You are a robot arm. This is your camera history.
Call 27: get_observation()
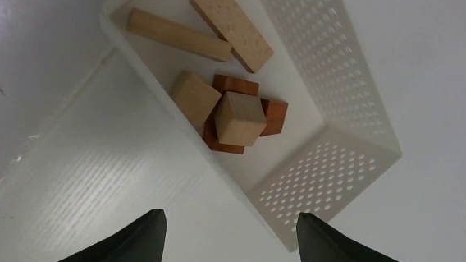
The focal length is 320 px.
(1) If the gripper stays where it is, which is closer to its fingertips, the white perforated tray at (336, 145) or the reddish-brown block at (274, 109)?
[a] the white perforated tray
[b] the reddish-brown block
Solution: [b] the reddish-brown block
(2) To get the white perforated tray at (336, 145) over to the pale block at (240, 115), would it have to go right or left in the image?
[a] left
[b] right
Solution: [a] left
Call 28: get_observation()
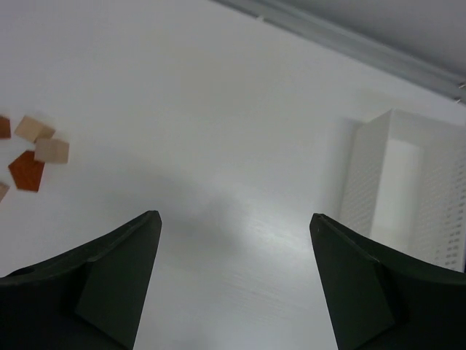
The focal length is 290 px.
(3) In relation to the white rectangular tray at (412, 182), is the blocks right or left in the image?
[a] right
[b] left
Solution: [b] left
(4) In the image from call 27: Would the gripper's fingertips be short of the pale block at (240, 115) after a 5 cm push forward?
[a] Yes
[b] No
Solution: [a] Yes
